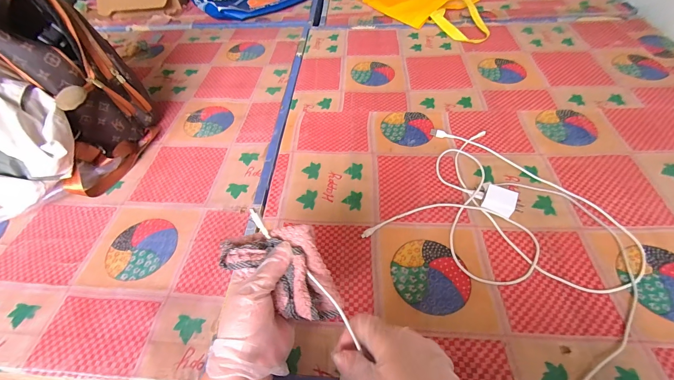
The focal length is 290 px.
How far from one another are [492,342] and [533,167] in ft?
1.09

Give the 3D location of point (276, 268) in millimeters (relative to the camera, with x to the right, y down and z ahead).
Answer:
(-63, 81, 303)

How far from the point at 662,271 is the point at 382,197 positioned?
1.328 ft

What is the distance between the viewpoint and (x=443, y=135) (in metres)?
0.59

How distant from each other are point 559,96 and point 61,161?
96.8 cm

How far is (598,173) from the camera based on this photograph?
0.52m

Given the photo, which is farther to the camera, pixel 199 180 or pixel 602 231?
pixel 199 180

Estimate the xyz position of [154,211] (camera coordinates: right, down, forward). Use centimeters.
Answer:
(-32.4, 3.9, 52.3)

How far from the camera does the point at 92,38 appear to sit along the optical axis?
0.51 m

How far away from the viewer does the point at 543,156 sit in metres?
0.55

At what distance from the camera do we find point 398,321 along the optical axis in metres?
0.39

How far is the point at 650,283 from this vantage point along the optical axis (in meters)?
0.40

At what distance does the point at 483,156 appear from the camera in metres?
0.56

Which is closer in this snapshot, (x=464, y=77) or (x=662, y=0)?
(x=464, y=77)

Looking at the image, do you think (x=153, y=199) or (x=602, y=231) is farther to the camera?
(x=153, y=199)

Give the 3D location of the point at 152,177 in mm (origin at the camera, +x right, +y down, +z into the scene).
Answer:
(-362, -24, 576)

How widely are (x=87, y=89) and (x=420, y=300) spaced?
63.6cm

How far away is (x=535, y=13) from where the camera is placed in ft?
2.92

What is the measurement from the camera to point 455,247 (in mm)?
447

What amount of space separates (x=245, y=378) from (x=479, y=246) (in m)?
0.36

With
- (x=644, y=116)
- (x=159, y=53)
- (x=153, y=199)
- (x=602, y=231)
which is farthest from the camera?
(x=159, y=53)

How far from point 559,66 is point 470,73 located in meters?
0.22

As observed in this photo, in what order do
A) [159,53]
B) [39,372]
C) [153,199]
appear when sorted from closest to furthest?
[39,372] → [153,199] → [159,53]
